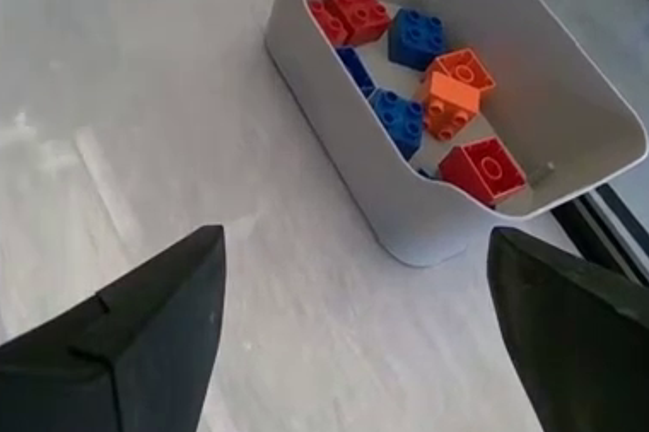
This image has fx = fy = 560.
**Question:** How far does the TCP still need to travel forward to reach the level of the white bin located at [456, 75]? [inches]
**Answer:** 9.9

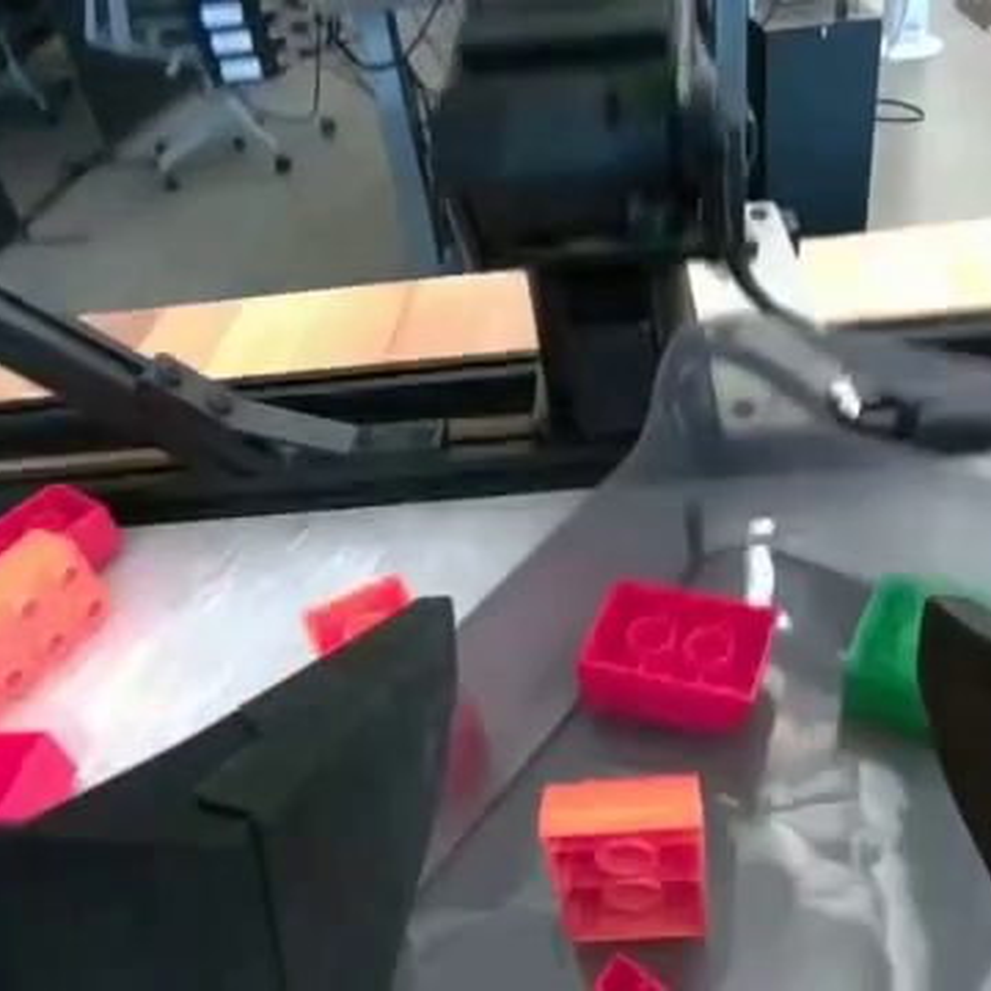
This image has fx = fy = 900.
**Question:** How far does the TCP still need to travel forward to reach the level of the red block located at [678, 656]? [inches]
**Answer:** 4.4

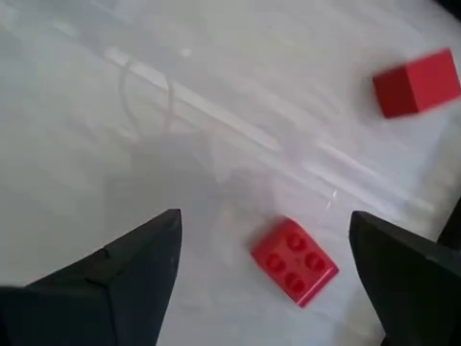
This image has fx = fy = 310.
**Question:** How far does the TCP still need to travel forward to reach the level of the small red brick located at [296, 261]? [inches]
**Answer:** 2.1

